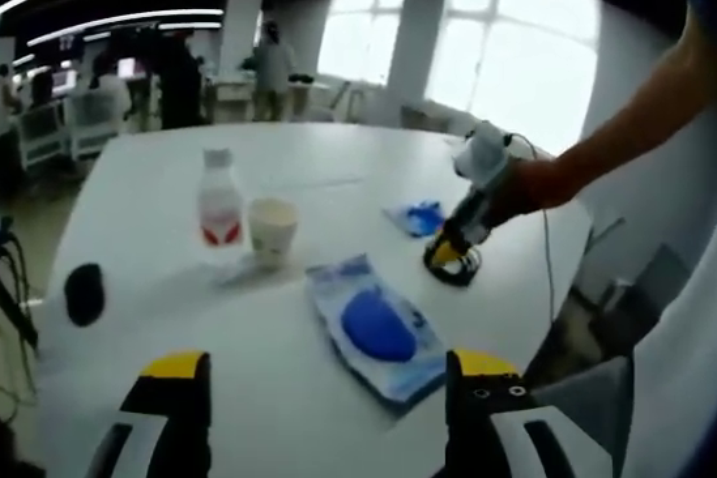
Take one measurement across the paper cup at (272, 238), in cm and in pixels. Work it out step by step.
True size ≈ 9.3 cm
Opposite edges: (272, 197), (272, 264)
Size in the image = 264 - 197 = 67 px
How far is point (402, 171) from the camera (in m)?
0.836
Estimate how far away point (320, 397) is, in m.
0.245
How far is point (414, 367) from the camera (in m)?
0.278
